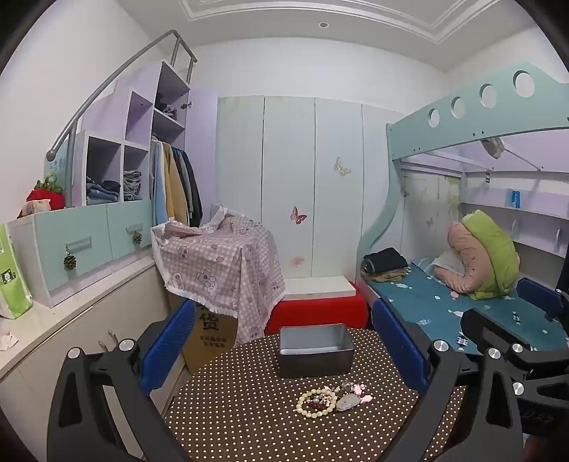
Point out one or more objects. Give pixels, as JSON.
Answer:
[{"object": "polka-dot table", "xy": [248, 426]}, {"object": "grey box", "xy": [316, 349]}]

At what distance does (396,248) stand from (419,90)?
1626 millimetres

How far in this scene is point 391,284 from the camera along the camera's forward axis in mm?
1445

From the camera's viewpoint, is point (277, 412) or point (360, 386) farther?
point (360, 386)

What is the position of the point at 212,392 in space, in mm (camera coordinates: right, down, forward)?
(-136, 287, 321)

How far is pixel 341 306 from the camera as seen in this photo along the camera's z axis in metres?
1.45

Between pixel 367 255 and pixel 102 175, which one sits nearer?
pixel 102 175

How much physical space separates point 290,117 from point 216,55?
3.146ft

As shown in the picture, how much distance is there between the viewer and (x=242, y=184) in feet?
5.33

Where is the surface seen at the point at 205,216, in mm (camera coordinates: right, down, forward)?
(-600, -164, 1570)

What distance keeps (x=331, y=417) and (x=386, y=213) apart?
5.530ft

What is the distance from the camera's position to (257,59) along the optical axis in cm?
142.3

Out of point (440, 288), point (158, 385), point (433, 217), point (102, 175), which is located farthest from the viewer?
point (433, 217)

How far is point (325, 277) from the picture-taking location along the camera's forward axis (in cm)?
178.3

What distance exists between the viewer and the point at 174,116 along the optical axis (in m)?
1.29

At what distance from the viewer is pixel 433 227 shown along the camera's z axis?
5.702 feet

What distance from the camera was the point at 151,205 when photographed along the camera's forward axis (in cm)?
103.7

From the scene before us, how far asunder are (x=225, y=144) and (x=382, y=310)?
1.73m
